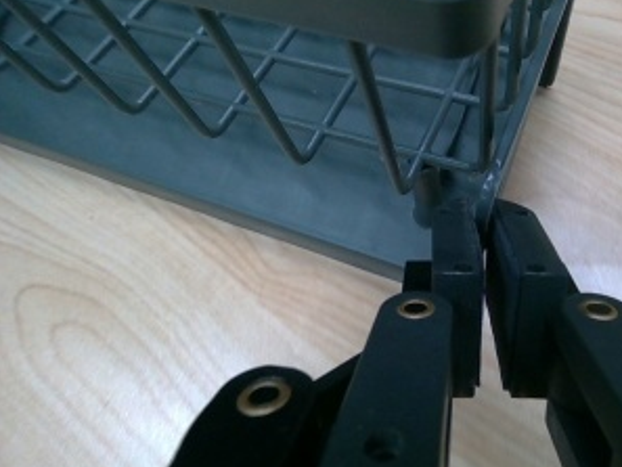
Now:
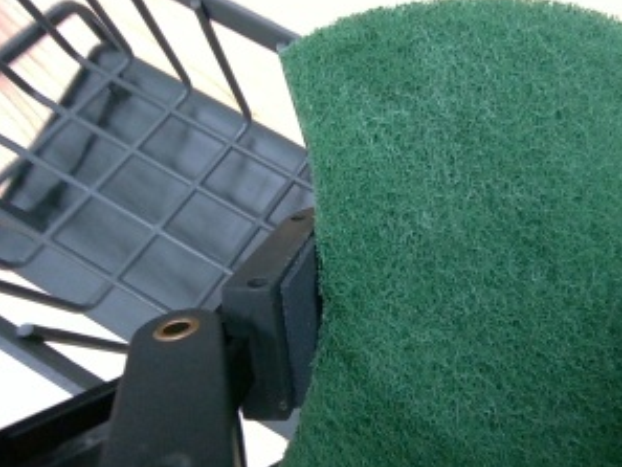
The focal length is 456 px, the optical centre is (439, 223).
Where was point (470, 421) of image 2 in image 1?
out of view
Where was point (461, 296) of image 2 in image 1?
out of view
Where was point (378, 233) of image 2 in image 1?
out of view
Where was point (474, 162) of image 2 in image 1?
out of view
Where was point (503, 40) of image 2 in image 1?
out of view
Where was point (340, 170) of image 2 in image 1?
out of view
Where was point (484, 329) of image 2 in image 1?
out of view
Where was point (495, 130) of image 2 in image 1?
out of view
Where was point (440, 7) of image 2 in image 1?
out of view
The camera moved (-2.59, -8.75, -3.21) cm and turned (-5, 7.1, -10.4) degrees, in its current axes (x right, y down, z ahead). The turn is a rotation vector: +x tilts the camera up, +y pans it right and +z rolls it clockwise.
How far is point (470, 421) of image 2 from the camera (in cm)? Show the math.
Same point in image 1: out of view, so can't triangulate
Estimated depth ≈ 7.0 cm
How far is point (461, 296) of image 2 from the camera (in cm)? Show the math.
Same point in image 1: out of view, so can't triangulate
Estimated depth ≈ 7.1 cm
